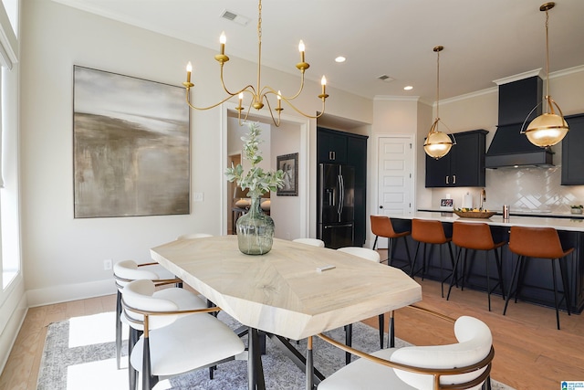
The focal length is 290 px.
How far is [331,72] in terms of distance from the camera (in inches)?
192

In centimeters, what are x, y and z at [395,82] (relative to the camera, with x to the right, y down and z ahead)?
(187, -202, 528)

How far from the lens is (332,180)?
17.7 feet

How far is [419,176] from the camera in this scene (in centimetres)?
616

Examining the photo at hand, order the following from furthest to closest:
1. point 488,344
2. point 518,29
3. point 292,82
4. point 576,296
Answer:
point 292,82, point 518,29, point 576,296, point 488,344

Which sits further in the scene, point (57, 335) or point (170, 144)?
point (170, 144)

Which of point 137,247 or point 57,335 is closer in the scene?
point 57,335

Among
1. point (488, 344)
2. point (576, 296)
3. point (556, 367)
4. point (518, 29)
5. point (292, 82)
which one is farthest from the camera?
point (292, 82)

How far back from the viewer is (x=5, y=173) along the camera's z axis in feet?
8.50

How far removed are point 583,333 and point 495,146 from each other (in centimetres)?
354

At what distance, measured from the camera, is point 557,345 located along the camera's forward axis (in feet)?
7.41

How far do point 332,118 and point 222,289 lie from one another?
4.91 meters

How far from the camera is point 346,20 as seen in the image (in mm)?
3420

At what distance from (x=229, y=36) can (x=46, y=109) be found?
2.21m

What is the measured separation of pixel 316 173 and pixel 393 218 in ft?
5.05

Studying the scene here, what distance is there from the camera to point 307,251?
2.05 metres

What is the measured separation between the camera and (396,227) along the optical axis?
4.36m

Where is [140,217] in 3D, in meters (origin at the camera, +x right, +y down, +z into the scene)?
(-1.78, 0.27, 3.43)

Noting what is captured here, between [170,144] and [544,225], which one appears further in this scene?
[170,144]

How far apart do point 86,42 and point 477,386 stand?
4.19 metres

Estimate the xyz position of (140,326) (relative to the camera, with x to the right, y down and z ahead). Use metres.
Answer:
(-0.64, 0.56, 1.25)

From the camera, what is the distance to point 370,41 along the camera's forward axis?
153 inches

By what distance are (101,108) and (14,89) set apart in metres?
0.70
